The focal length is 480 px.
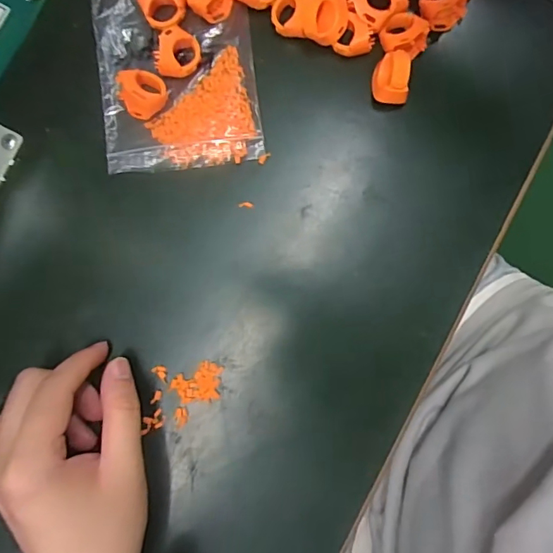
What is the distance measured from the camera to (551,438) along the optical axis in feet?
1.06

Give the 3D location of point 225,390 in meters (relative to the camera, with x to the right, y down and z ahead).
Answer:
(-0.045, 0.100, 0.427)

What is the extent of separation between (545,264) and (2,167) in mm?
597

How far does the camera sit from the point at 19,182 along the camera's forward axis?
306 millimetres

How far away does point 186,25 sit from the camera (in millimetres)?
304

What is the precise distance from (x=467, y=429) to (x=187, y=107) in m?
0.31

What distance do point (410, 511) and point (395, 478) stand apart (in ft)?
0.09

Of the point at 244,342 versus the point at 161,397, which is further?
the point at 244,342

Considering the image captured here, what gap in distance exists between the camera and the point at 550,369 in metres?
0.36

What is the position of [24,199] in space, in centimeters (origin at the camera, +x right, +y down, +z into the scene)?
(-16.1, -4.9, 30.6)

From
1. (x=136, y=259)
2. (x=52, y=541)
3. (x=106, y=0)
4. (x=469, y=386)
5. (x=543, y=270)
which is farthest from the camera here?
(x=543, y=270)

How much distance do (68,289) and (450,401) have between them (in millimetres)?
310

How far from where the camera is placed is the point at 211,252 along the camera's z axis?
0.41 m

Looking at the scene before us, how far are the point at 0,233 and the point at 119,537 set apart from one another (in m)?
0.20

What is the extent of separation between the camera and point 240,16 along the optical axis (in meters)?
0.31

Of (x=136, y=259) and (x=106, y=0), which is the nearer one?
(x=106, y=0)

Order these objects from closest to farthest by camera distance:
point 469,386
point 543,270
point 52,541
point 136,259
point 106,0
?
1. point 52,541
2. point 106,0
3. point 136,259
4. point 469,386
5. point 543,270

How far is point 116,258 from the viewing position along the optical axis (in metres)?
0.34

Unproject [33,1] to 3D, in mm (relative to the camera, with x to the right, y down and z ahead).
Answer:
(-167, -189, 325)

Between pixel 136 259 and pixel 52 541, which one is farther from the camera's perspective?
pixel 136 259

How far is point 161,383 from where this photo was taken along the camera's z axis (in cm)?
29.9

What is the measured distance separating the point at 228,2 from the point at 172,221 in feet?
0.53

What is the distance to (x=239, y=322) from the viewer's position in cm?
44.2
